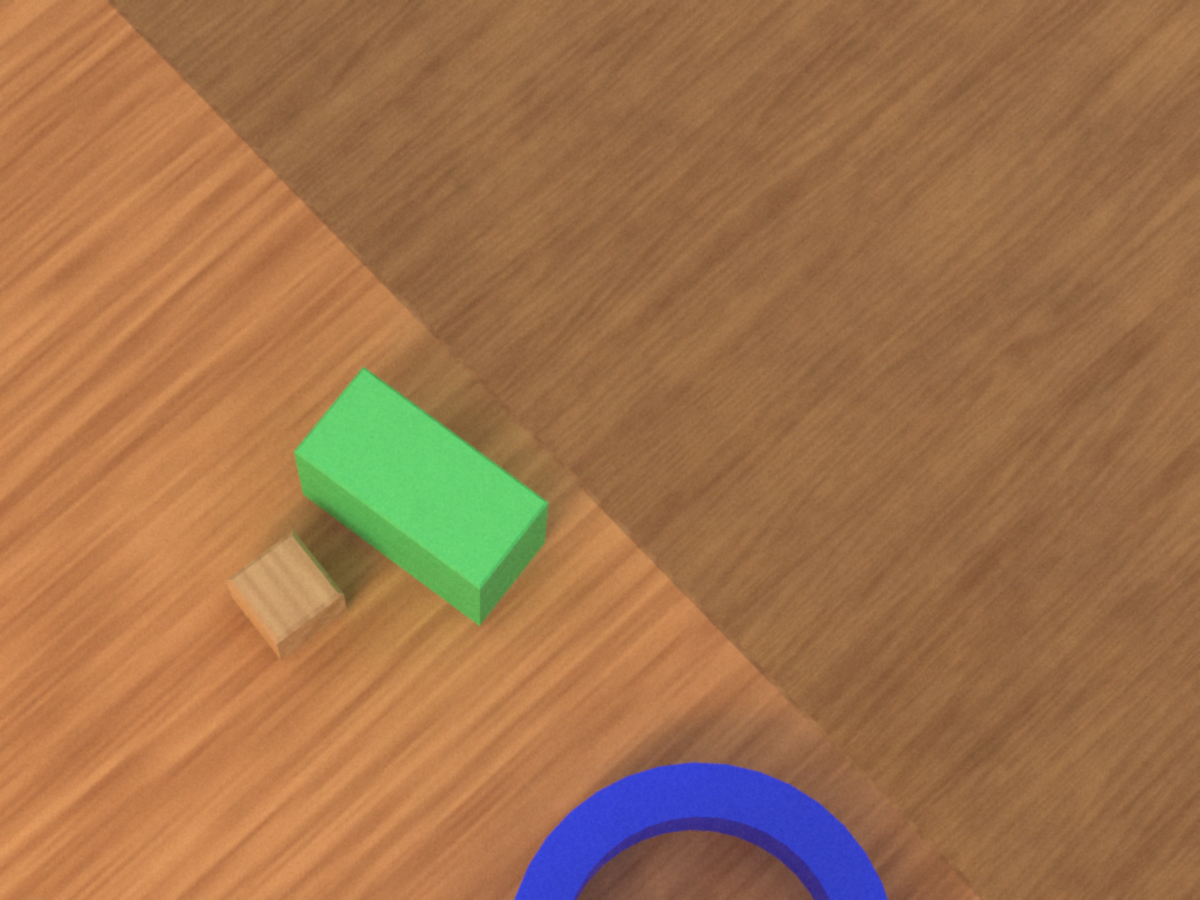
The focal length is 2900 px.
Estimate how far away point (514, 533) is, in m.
0.785
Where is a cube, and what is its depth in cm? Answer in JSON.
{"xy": [287, 595], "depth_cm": 80.1}
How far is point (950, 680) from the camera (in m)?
1.469
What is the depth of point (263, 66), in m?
1.547
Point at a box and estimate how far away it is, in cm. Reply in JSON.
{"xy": [421, 495], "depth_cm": 78.7}
